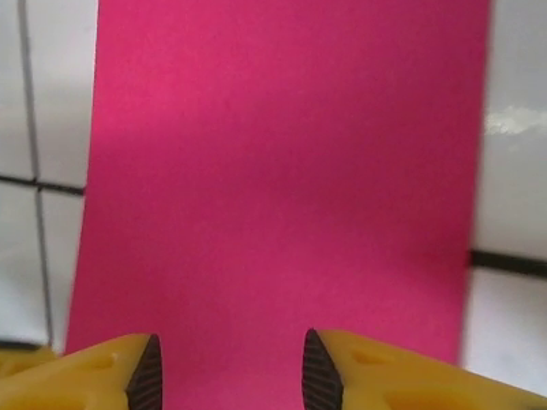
Question: If I want the fingers aimed exactly at the sheet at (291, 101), how do I shift them without going forward? Report lengths in inches. A rough figure will do. Say it as you would aloud.
Answer: right: one inch and up: one inch

Question: Could you estimate how far the sheet is from the camera? Report lengths in inches. A rough figure will do. Say it as you would aloud.
Answer: five inches

